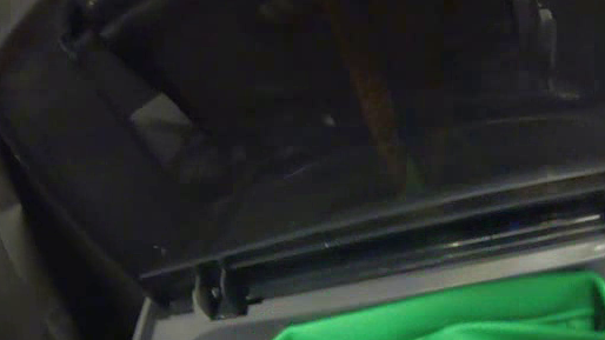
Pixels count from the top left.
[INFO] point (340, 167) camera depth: 199 mm.
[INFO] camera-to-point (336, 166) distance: 200 mm.
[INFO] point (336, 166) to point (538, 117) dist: 107 mm.
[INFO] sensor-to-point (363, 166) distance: 195 mm.
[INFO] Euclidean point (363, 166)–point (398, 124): 32 mm.
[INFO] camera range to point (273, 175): 211 mm.
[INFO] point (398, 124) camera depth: 180 mm.
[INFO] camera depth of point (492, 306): 134 mm.
